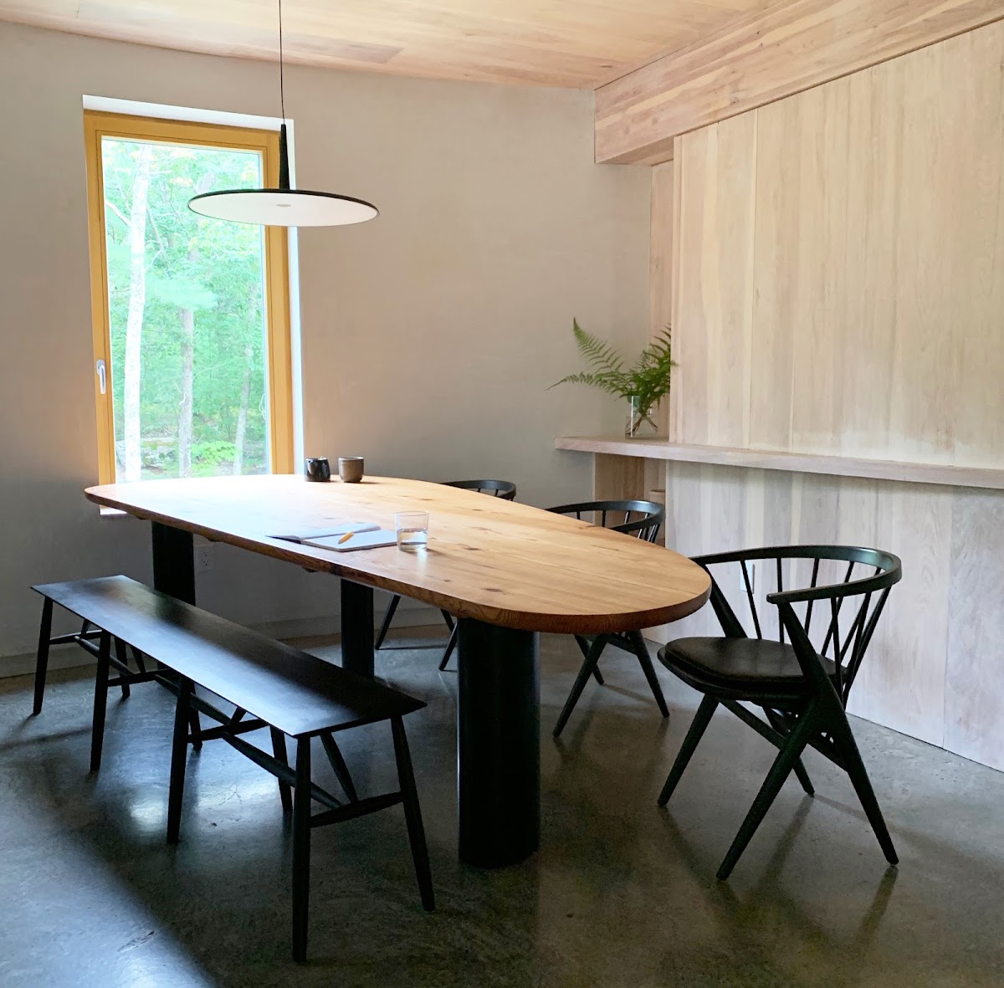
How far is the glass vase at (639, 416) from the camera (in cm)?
496.1
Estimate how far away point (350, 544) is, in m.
2.689
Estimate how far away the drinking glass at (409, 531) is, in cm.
264.1
